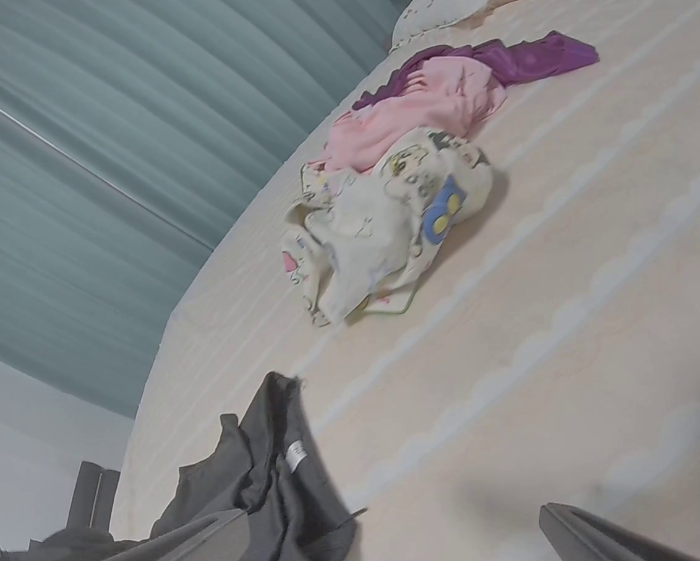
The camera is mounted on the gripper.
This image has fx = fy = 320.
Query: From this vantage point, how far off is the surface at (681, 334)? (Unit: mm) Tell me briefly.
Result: The camera depth at the surface at (681, 334) is 95 mm.
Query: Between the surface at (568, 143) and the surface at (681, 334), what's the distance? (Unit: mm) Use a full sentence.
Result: The estimated distance from the surface at (681, 334) to the surface at (568, 143) is 182 mm.
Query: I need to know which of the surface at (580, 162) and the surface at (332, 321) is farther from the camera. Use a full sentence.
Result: Ranking the surface at (580, 162) and the surface at (332, 321) by depth, the farther comes out as the surface at (332, 321).
